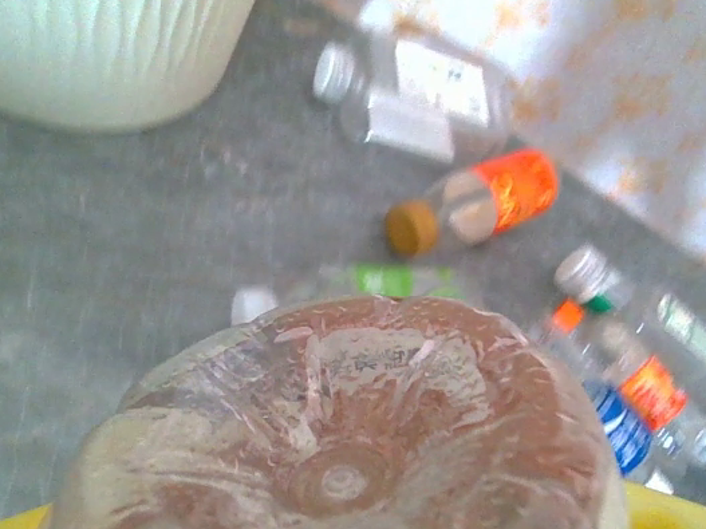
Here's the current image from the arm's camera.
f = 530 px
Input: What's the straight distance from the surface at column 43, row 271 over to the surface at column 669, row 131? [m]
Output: roughly 0.534 m
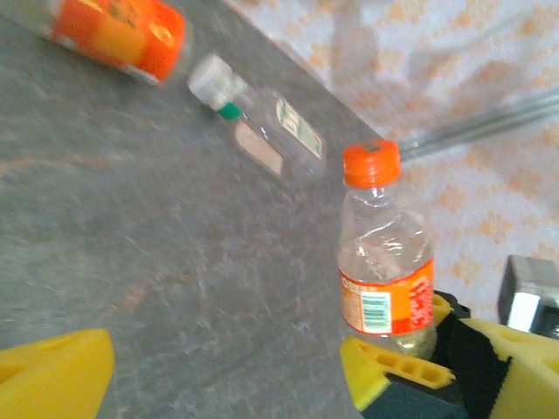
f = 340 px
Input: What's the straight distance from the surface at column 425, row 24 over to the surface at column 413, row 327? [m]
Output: roughly 0.422 m
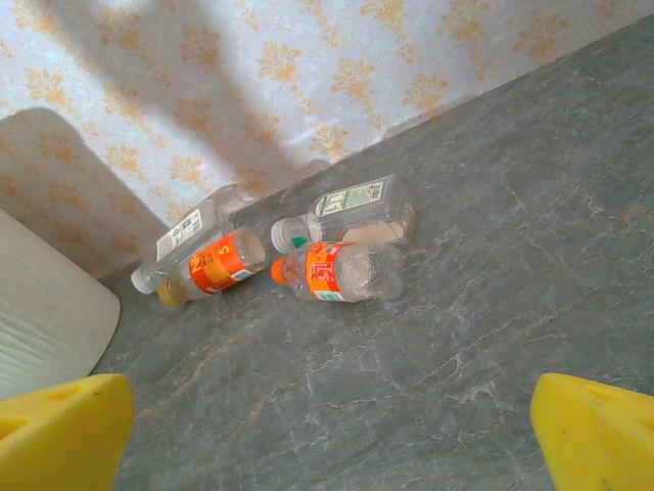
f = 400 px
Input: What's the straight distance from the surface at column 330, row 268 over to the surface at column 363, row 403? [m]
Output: roughly 0.118 m
